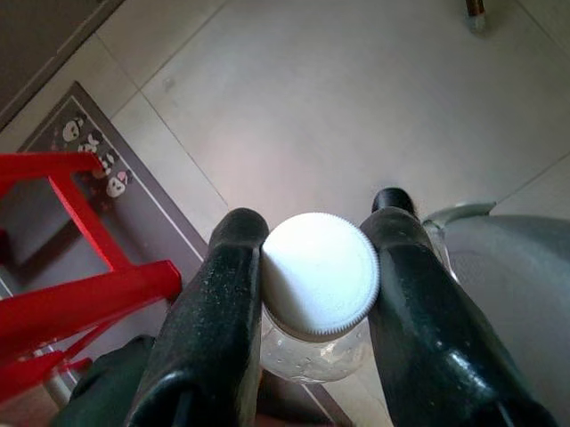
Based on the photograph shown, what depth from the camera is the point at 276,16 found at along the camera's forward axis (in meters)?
0.643

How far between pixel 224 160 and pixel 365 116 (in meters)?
0.267

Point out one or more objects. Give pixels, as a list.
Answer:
- white-capped clear bottle (320, 277)

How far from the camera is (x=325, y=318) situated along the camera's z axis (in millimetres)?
76

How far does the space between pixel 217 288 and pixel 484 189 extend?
0.630m

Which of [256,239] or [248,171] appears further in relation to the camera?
[248,171]

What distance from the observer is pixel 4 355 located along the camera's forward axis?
0.425 metres

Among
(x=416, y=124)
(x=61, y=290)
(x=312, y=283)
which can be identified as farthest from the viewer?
(x=416, y=124)

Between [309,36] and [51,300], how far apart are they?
1.896 feet

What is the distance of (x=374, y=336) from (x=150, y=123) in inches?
28.06

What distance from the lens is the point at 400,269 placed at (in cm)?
7.2

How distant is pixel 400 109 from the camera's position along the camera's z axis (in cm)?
61.0

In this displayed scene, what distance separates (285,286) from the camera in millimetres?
79

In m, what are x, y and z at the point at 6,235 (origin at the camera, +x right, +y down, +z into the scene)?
(-0.626, 0.053, 0.798)

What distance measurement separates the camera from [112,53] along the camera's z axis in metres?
0.711

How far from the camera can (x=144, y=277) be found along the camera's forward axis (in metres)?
0.643

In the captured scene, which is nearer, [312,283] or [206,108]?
[312,283]

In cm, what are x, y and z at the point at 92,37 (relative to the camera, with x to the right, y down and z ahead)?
(-39.2, -34.6, 71.7)
